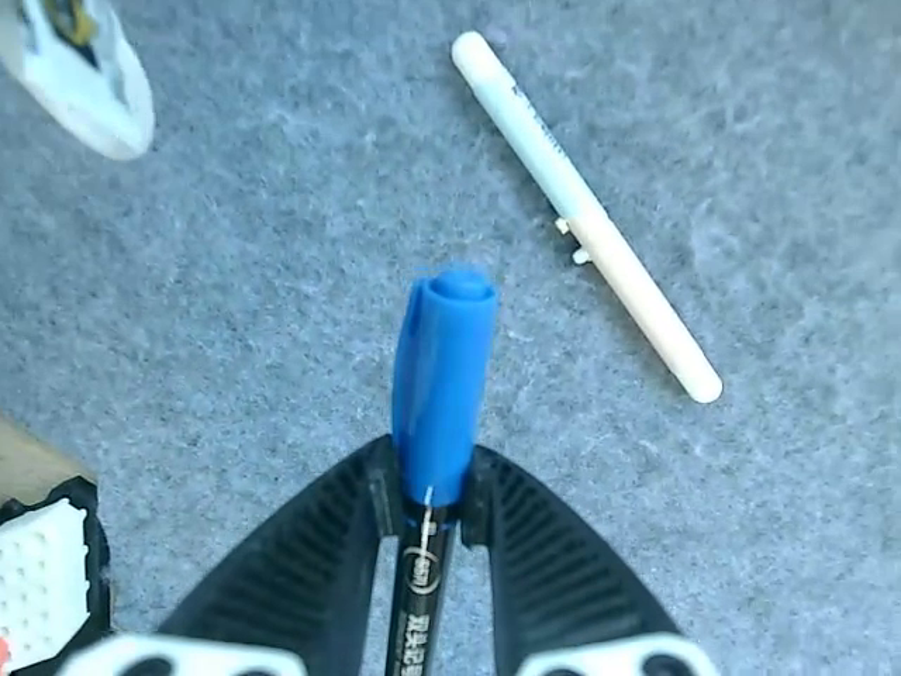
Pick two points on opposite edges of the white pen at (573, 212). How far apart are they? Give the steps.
Physical span ≈ 14.2 cm
Opposite edges: (455, 41), (706, 403)
Span in the image = sqrt((706 - 455)^2 + (403 - 41)^2) = 441 px
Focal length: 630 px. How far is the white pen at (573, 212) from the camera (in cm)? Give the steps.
Distance = focal length * physical span / span in the image = 630 * 14.2 / 441 = 20.3 cm
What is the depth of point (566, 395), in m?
0.225
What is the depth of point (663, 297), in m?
0.209
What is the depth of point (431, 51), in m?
0.198
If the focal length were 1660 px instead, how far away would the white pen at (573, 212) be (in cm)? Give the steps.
Distance = focal length * physical span / span in the image = 1660 * 14.2 / 441 = 53.5 cm
